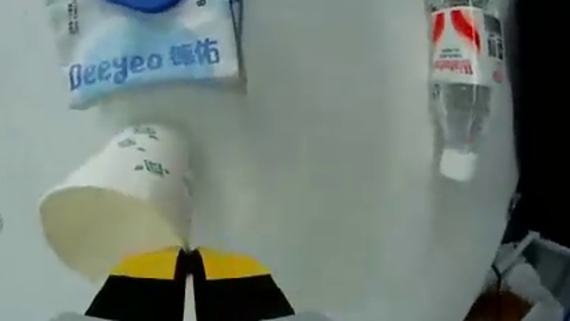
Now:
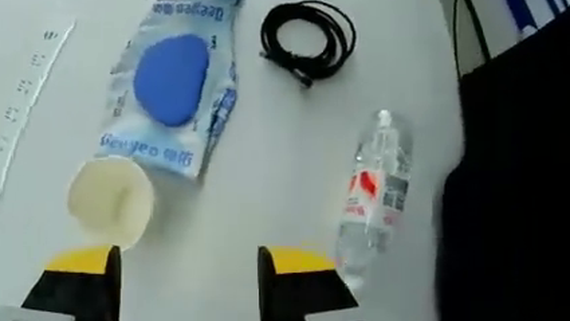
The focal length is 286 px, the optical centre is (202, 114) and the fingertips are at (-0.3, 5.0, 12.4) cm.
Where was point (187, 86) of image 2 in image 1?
out of view
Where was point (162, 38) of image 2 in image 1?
out of view
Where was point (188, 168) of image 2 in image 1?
[219, 65]
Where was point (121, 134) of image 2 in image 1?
[94, 57]
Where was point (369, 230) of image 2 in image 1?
[480, 91]
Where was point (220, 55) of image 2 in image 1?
out of view
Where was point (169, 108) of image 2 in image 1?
out of view
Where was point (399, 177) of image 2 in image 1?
[491, 15]
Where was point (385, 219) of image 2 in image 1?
[494, 75]
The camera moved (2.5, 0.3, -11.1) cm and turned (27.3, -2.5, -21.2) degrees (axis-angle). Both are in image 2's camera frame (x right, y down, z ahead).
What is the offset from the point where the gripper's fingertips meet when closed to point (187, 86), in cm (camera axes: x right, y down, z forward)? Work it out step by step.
Same point in image 1: out of view, so can't triangulate
Depth ≈ 30.5 cm
Right of the camera = (x - centre x) * depth / focal length = (187 - 202) * 30.5 / 286 = -1.6 cm
Down from the camera = (y - centre y) * depth / focal length = (86 - 114) * 30.5 / 286 = -3.0 cm
From the fingertips = (right, down, depth) - fingertips = (-1.6, -3.0, 30.5) - (-0.3, 5.0, 12.4) = (-1.3, -8.0, 18.1) cm
Would the fingertips close on that exact spot? no
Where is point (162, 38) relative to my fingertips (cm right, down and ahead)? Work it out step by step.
Same point in image 1: out of view, so can't triangulate
Depth ≈ 33.2 cm
Right of the camera ≈ -4.7 cm
Down from the camera ≈ -9.1 cm
From the fingertips = (right, down, depth) - fingertips = (-4.7, -9.1, 33.2) - (-0.3, 5.0, 12.4) = (-4.4, -14.1, 20.8) cm
Would the fingertips close on that exact spot? no
